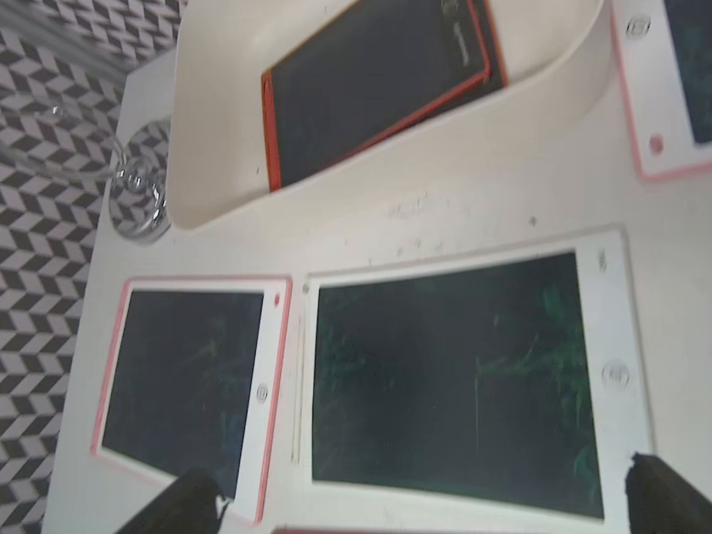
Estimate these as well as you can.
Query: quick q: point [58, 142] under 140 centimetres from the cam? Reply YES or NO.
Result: YES
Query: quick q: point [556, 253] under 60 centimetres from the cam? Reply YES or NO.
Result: YES
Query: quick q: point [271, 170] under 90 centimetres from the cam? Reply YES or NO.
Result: YES
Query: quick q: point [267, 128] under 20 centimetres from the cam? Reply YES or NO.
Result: NO
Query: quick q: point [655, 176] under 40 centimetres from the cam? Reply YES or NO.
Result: YES
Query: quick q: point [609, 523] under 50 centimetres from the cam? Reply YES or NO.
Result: YES
